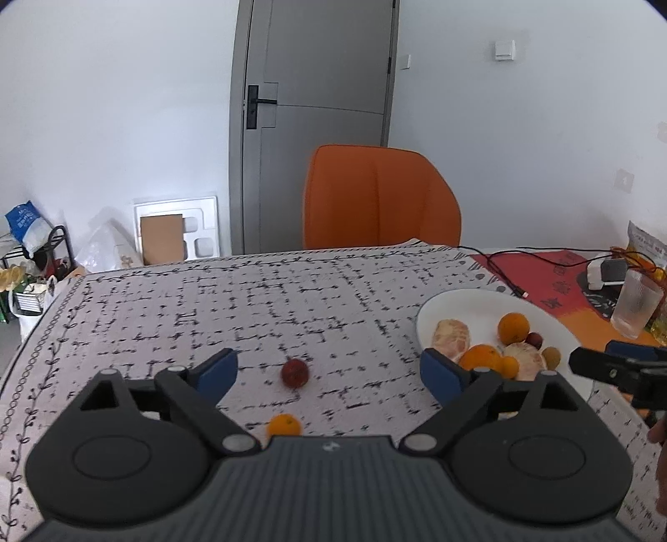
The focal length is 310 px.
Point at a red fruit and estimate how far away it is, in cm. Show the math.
Position in the image: (295, 369)
Opposite edges: (281, 369), (308, 378)
Apparent span = √((308 - 281)² + (378 - 369)²) = 28 px
Actual span ≈ 2.4 cm
Depth = focal length · actual span / apparent span = 310 · 2.4 / 28 = 26.6 cm
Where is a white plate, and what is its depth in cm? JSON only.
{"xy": [480, 309], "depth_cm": 34.2}
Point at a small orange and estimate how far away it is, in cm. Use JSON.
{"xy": [512, 326], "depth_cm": 29.9}
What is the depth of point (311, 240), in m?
0.66
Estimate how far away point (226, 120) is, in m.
1.35
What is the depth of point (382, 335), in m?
0.32
